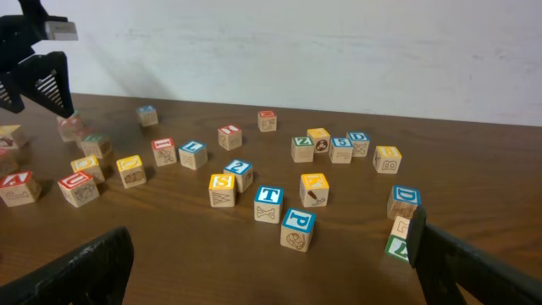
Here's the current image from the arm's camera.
A gripper closing on the green-bordered cube @ <301, 142> needs an opening of about 3.4 centimeters.
Straight-line distance, the green-bordered cube @ <301, 142> to the block @ <298, 223>: 16.6 centimeters.
